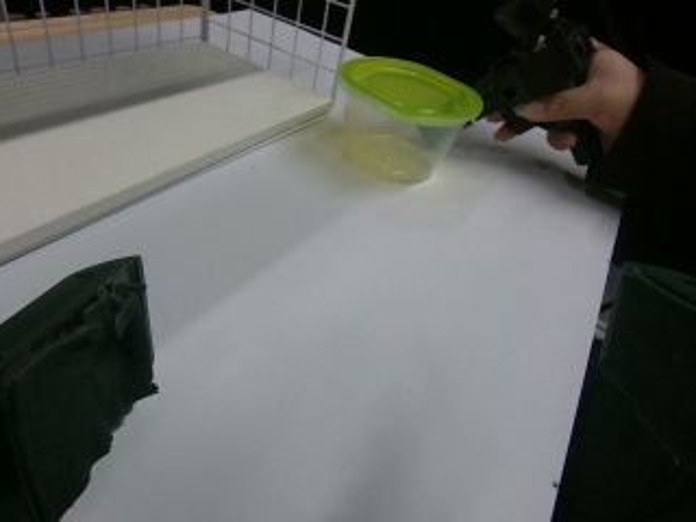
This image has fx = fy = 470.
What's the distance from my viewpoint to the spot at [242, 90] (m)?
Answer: 0.384 meters
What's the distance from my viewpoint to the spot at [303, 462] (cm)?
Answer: 17.7 centimeters
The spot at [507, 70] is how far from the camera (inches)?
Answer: 14.4 inches
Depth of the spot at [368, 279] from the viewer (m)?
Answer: 0.265 meters
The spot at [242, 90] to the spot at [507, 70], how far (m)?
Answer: 0.210 meters
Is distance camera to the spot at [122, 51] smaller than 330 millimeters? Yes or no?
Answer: no
